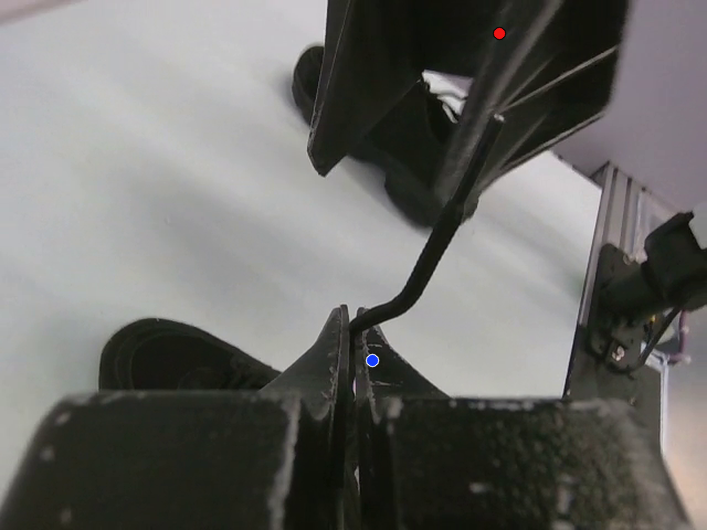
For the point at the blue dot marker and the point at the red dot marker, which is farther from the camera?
The point at the red dot marker
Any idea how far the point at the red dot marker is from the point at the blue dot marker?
10.4 cm
